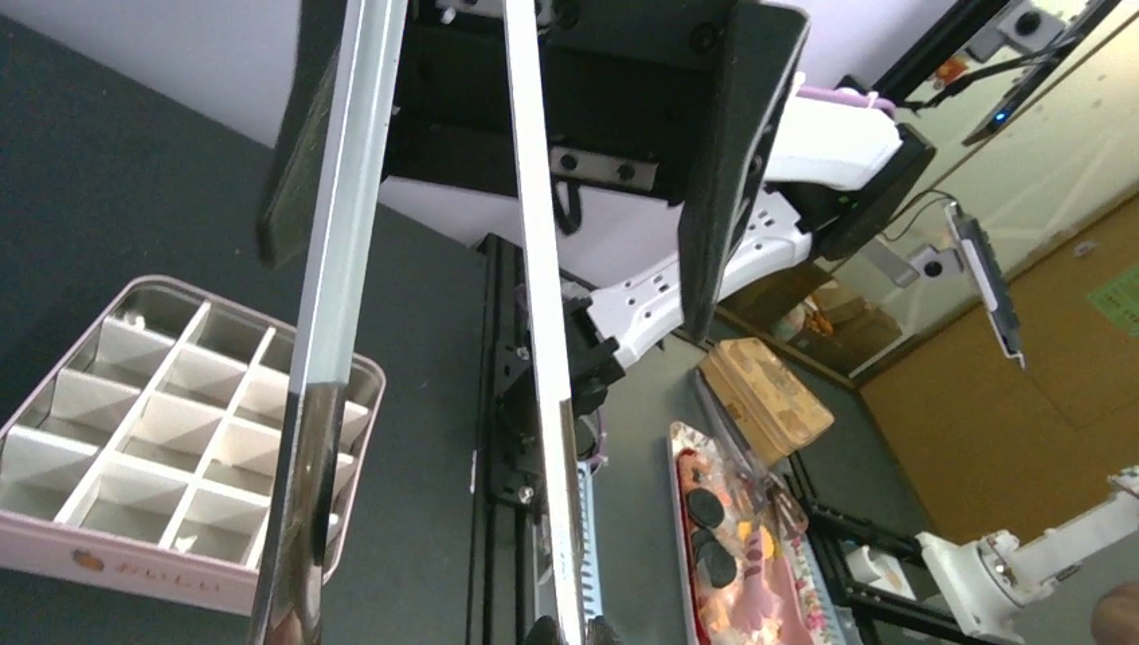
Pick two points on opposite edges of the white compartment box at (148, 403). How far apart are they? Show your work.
Actual span ≈ 20.0 cm
Endpoints: (112, 587), (173, 281)
Apparent span = √((173 - 112)² + (587 - 281)²) = 312 px
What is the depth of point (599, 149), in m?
0.184
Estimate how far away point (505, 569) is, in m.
0.477
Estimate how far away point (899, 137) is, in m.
0.445
